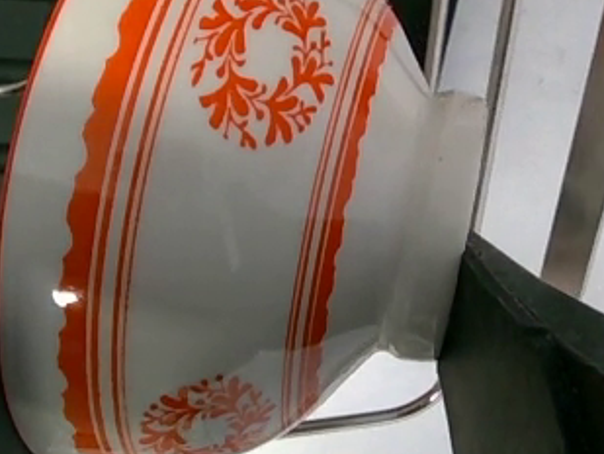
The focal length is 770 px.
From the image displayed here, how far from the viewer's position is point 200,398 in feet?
0.36

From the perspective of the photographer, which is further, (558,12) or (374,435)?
(374,435)

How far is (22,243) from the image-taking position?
0.10 m

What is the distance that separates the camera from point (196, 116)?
9.9 cm

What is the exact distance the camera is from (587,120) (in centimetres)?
13.9

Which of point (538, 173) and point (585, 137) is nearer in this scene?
point (585, 137)

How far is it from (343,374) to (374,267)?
0.84 inches

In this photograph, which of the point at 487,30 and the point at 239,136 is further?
the point at 487,30

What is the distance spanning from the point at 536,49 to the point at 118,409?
9.04 inches

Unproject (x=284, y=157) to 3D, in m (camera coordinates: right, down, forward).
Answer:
(-0.002, -0.010, 0.104)

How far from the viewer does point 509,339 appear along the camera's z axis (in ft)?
0.31

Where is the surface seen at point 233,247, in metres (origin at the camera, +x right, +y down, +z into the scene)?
(-0.009, 0.003, 0.103)

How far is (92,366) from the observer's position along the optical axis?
4.16 inches

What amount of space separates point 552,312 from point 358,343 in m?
0.03

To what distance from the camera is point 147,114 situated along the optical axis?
97mm

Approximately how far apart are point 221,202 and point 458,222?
0.122 ft

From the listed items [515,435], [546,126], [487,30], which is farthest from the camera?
[546,126]

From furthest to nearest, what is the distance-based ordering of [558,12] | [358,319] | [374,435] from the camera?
[374,435] → [558,12] → [358,319]

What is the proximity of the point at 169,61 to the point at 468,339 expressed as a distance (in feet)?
0.19

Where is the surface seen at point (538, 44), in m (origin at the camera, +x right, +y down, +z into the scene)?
(0.089, -0.069, 0.285)

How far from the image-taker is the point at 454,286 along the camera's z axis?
0.396 ft

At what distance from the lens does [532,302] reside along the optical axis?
0.10 meters

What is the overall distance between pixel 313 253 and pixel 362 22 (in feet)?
0.11
